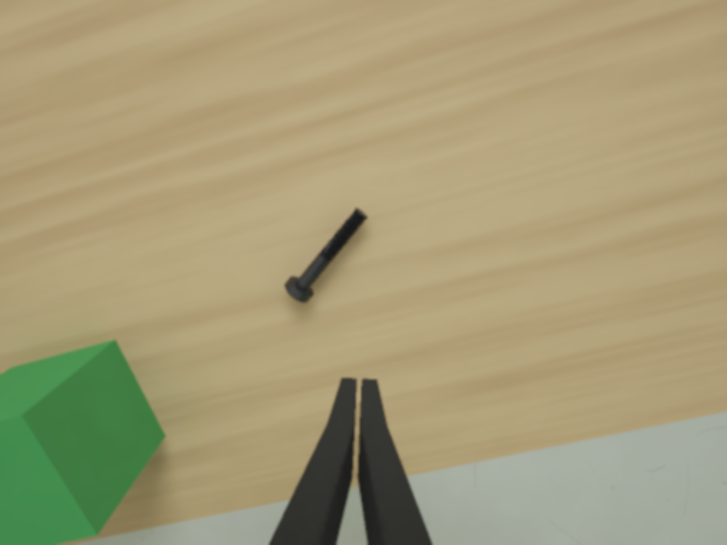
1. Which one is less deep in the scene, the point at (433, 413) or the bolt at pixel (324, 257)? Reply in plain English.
The bolt at pixel (324, 257) is nearer the lens.
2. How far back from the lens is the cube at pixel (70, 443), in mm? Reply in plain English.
Maybe 122mm.
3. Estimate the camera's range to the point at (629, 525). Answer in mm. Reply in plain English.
Roughly 170mm.
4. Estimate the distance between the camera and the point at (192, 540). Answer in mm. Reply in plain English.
It's roughly 179mm from the lens.
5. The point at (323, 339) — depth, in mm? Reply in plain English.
148mm from the camera.
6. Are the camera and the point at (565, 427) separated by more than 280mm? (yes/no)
No.
